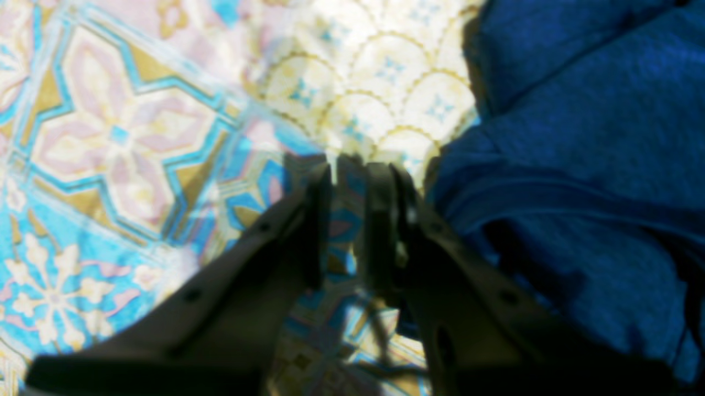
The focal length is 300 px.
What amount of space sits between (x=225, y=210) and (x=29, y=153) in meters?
0.091

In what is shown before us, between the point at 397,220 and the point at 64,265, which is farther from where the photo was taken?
the point at 64,265

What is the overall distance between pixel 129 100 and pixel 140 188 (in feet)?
0.128

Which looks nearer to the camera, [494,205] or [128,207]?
[494,205]

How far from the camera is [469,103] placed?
5.28 inches

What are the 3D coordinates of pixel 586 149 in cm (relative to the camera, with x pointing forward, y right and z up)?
(10.1, 7.8, 1.8)

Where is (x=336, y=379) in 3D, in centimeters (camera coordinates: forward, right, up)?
(16.2, -1.2, -9.7)

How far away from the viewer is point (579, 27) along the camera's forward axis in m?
0.102

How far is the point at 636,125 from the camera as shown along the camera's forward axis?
9.7 cm

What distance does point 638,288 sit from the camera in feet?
0.320

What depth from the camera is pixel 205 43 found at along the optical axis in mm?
126

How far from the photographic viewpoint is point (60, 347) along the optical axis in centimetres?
15.4

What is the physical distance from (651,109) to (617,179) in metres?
0.024

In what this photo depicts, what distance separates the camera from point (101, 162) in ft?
0.440

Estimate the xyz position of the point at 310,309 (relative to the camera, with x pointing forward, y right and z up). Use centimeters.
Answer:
(15.3, -2.4, -5.6)

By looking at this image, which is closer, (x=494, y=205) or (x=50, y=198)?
(x=494, y=205)

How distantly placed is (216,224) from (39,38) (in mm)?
106

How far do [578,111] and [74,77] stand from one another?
200mm

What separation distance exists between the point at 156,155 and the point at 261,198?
0.050 meters

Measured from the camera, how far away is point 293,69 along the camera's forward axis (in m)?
0.129

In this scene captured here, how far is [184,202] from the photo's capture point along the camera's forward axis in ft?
0.456
